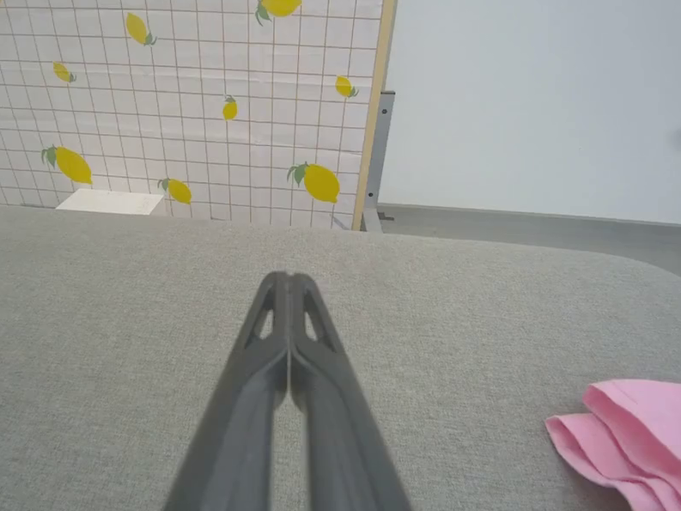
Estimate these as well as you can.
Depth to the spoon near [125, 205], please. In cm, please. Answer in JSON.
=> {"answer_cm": null}
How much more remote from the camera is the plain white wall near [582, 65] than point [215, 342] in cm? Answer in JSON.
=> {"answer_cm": 59.7}
